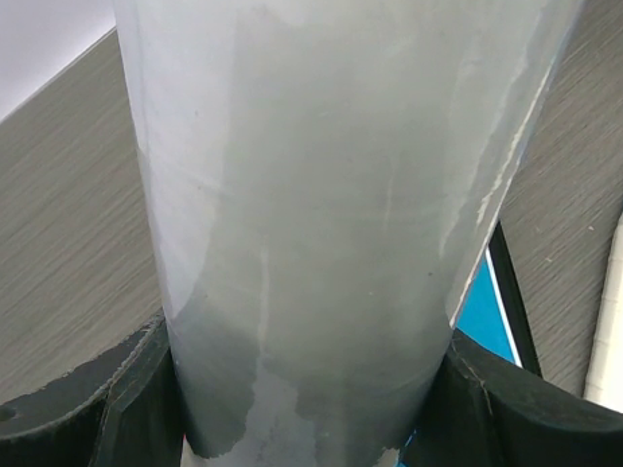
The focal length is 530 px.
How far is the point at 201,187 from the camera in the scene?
0.070 meters

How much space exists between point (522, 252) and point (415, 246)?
307mm

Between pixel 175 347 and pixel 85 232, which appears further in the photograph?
pixel 85 232

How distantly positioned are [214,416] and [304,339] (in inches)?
1.41

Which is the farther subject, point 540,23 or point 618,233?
point 618,233

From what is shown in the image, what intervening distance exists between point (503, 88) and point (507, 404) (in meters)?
0.045

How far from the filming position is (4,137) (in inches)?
23.87

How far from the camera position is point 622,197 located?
13.56 inches

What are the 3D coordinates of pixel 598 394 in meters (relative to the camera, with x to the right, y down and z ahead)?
(0.155, 0.088, 0.280)

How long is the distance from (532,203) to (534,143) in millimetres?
50

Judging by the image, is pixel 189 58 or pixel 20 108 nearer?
pixel 189 58

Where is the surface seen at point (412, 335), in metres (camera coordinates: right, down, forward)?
(0.016, 0.017, 0.086)

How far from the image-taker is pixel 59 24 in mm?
616

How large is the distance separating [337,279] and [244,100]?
28 millimetres

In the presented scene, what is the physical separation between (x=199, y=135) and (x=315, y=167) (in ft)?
0.049

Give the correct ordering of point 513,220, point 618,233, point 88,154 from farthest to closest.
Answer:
point 88,154
point 513,220
point 618,233

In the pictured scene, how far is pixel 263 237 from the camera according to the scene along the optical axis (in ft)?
0.231

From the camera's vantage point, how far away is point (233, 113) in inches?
2.40

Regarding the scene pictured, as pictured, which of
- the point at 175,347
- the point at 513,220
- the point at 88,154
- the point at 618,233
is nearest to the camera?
the point at 175,347

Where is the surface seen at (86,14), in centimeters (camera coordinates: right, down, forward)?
(-26.5, -25.8, 62.7)

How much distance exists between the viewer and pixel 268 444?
0.103 m

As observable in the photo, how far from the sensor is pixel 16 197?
0.553 meters

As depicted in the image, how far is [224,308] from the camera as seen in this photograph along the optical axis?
3.23 inches
